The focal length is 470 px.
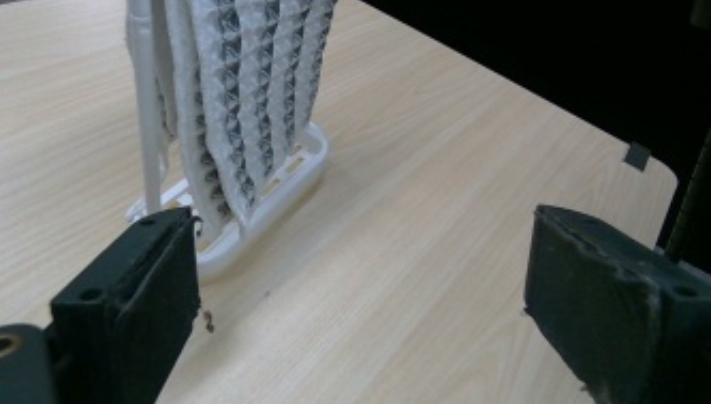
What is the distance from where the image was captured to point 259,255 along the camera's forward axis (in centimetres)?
30.0

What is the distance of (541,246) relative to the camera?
0.297ft

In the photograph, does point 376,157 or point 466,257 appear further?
point 376,157

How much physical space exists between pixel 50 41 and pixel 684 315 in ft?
1.62

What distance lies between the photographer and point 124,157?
12.93 inches

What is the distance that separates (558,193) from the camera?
0.42 meters

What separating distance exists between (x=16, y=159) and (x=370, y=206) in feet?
0.83

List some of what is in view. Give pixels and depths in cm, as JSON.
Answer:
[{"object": "towel", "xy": [246, 60], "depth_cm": 20.0}]

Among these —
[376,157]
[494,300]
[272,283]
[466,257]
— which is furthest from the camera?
[376,157]

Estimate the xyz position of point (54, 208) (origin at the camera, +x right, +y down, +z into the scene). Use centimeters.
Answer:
(-19.3, 0.4, 28.5)

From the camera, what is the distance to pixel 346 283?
30.2 cm

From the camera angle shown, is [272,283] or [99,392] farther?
[272,283]

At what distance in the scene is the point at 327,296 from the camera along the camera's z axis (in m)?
0.29

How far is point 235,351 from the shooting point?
252mm

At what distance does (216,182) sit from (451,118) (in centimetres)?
30.7

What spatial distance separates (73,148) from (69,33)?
0.547 feet

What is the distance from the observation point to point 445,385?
269 mm

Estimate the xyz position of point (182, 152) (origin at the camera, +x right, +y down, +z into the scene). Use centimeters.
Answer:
(-7.3, -2.1, 19.0)
